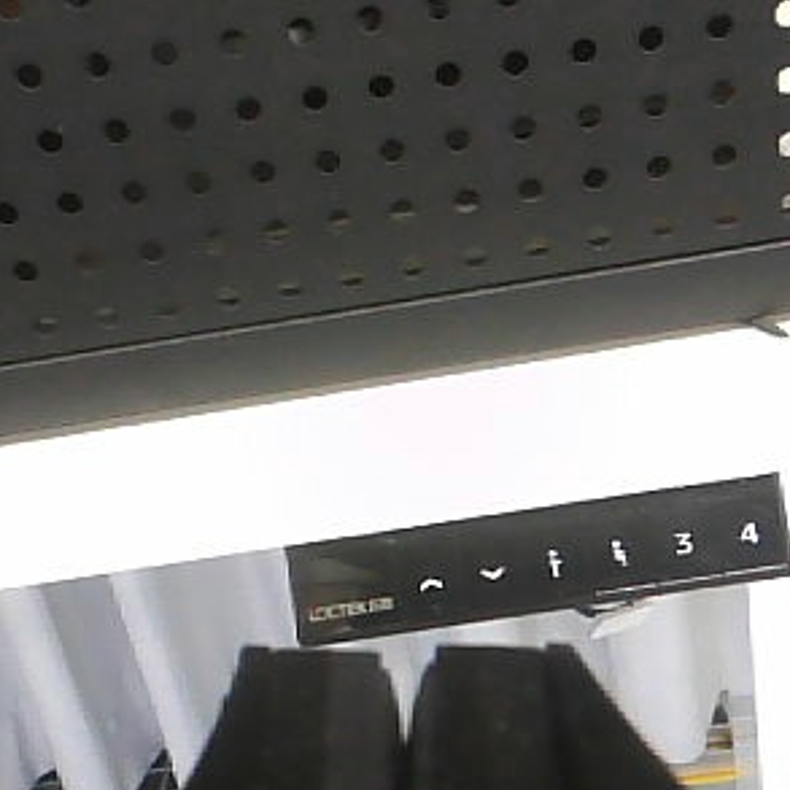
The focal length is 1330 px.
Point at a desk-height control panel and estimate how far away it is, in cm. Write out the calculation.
Position in the image: (545, 570)
Edges: (294, 601), (784, 526)
Size in the image = sqrt((784 - 294)**2 + (601 - 526)**2) = 496 px
Actual size ~ 12.7 cm
Depth = focal length * actual size / size in the image = 1330 * 12.7 / 496 = 34.1 cm
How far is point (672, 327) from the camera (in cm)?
34.9
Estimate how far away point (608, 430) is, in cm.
33.7
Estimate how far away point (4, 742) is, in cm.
135.4
